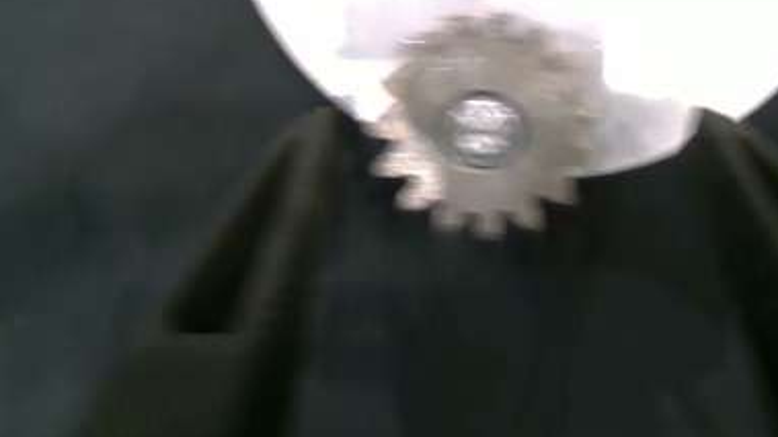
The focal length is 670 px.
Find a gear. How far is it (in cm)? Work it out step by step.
Pixel: (485, 126)
Endpoints: (386, 90), (585, 162)
Span in pixels = sqrt((585 - 386)^2 + (162 - 90)^2) = 212 px
True span: about 3.7 cm
Distance from the camera = focal length * true span / span in pixels = 670 * 3.7 / 212 = 11.7 cm
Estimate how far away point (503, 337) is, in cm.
16.9
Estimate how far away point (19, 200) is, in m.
0.17
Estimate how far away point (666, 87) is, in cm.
14.3
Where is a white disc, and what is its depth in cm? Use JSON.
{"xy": [713, 3], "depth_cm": 13.9}
